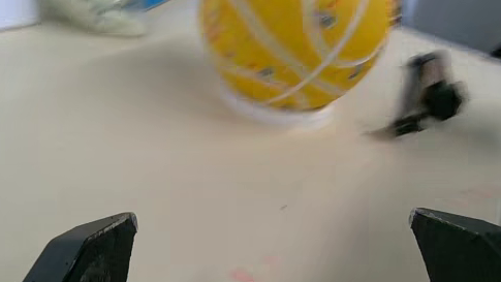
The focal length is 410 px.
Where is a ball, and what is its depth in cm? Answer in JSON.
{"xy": [294, 5], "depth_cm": 28.2}
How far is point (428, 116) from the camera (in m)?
0.378
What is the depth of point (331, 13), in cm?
28.8
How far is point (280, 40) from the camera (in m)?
0.299
